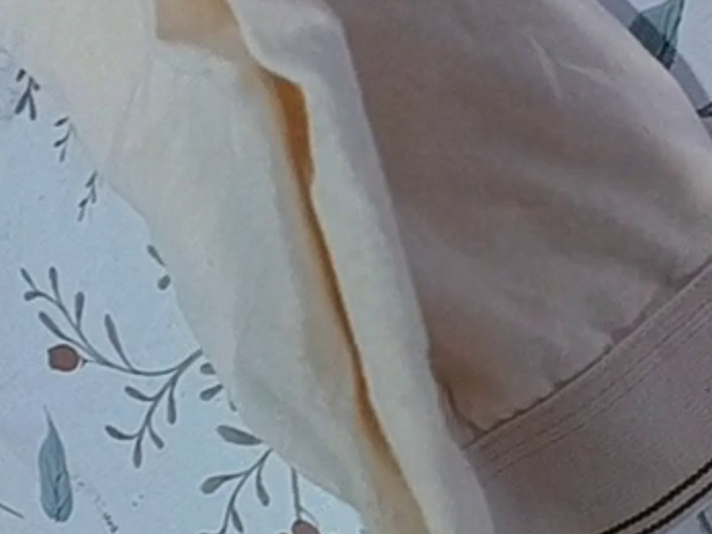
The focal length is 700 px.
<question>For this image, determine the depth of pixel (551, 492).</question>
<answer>Looks like 4.9 in.</answer>
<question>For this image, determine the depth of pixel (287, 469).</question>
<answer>Looks like 6.0 in.</answer>
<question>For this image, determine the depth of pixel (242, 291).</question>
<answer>Looks like 5.0 in.</answer>
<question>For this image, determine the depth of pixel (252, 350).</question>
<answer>Looks like 5.1 in.</answer>
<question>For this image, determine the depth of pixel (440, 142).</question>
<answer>Looks like 4.8 in.</answer>
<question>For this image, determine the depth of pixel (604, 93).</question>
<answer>Looks like 4.7 in.</answer>
